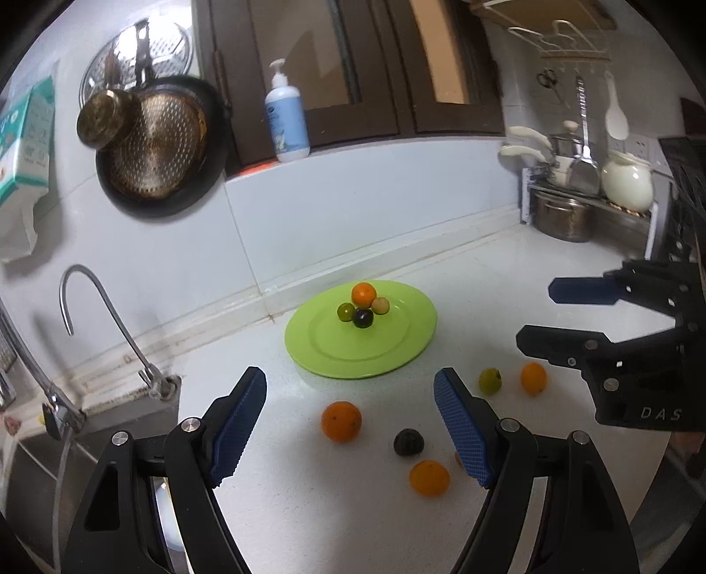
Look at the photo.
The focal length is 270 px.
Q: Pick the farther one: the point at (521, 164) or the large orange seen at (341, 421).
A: point at (521, 164)
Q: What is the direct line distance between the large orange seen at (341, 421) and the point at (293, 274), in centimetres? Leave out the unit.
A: 29.4
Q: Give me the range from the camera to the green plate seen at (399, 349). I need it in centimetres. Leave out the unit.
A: 32.6
